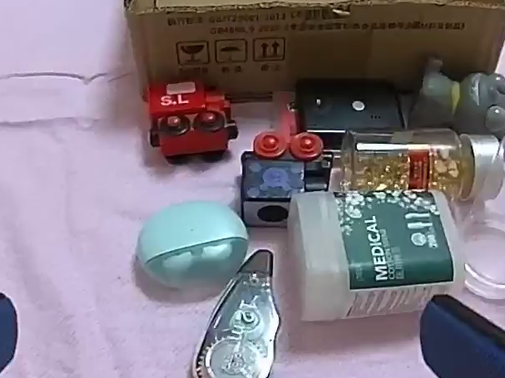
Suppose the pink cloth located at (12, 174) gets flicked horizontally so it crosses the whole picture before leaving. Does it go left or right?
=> right
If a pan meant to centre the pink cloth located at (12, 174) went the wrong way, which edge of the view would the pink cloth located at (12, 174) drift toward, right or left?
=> left
